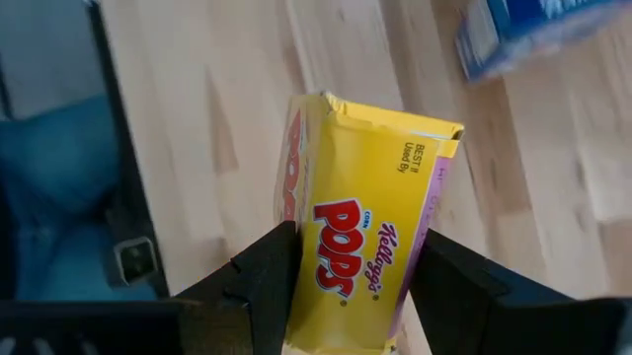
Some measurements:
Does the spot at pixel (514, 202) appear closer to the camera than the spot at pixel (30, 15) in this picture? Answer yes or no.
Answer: Yes.
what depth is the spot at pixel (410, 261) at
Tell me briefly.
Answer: Depth: 82 mm.
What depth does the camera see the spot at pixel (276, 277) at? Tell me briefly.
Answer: 76 mm or so.
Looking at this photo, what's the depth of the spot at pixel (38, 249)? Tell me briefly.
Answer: Depth: 639 mm.
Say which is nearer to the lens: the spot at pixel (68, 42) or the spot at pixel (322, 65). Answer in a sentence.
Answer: It's the spot at pixel (322, 65).
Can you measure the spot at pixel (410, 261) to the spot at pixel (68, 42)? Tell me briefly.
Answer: Close to 1887 mm.
